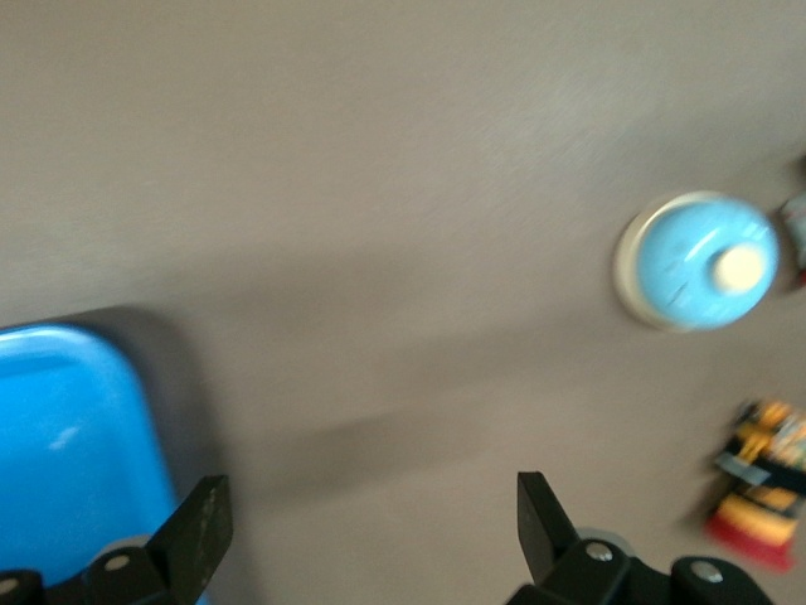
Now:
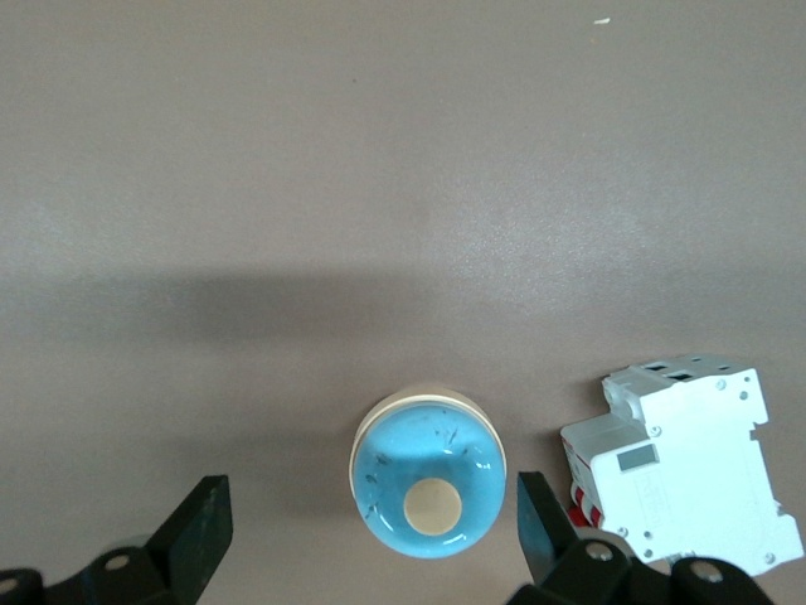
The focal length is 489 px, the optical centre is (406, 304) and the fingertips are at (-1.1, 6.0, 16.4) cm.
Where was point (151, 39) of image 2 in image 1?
out of view
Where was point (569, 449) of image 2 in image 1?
[799, 218]
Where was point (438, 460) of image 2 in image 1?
[729, 235]
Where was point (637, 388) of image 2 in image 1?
out of view
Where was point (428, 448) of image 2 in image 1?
[718, 228]
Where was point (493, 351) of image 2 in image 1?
[718, 152]
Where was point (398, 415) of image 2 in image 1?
[670, 217]
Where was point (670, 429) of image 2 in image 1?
out of view
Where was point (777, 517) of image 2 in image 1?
out of view
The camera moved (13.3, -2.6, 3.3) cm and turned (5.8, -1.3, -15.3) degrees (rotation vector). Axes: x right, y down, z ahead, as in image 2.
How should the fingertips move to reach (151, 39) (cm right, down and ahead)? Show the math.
In image 1: out of view, so can't triangulate
Estimated depth ≈ 19.5 cm
Right of the camera ≈ -10.3 cm
Down from the camera ≈ -10.7 cm
From the fingertips = (right, down, depth) − fingertips = (-10.3, -10.7, 19.5) − (-1.1, 6.0, 16.4) = (-9.2, -16.7, 3.1) cm
If I closed now, would that point be between the fingertips? no
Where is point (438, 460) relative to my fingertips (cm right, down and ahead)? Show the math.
In image 1: (729, 235)
Lens distortion: small
With the camera's turn undone = (729, 235) rotated by (-5.8, 1.3, 15.3) degrees = (745, 374)
Shift in x = 745 − 438 = 307 px
Pixels from centre = 745 − 406 = 339 px
Depth = (focal length × move right − pixels from centre × move ahead) ÷ shift = (489 × 13.3 − 339 × 3.3) ÷ 307 = (6503.7 − 1118.7) ÷ 307 = 5385 ÷ 307 = 17.5 cm
Right of the camera = (x − centre x) × depth ÷ focal length = (438 − 406) × 17.5 ÷ 489 = 1.1 cm
Down from the camera = (y − centre y) × depth ÷ focal length = (460 − 304) × 17.5 ÷ 489 = 5.6 cm
From the fingertips = (right, down, depth) − fingertips = (1.1, 5.6, 17.5) − (-1.1, 6.0, 16.4) = (2.2, -0.4, 1.1) cm
If I closed now, would that point be between the fingertips? maybe
